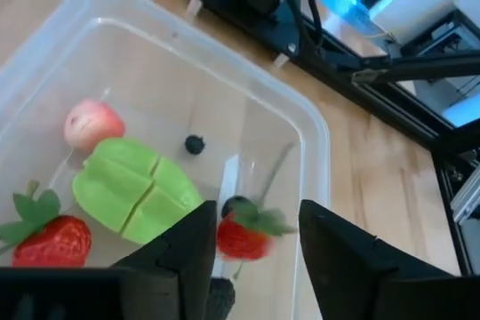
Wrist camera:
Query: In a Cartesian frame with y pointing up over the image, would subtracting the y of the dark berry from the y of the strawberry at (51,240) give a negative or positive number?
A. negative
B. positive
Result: A.
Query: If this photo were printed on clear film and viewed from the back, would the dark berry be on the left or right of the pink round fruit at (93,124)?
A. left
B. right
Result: A.
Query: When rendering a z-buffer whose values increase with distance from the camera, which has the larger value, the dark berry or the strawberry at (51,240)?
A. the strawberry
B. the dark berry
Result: B.
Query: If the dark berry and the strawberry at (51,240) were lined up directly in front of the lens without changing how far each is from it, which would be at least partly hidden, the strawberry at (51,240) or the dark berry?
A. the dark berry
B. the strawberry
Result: A.
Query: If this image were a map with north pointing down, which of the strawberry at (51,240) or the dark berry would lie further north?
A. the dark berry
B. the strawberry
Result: B.
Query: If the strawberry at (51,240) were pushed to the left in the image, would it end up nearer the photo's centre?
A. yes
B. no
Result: B.
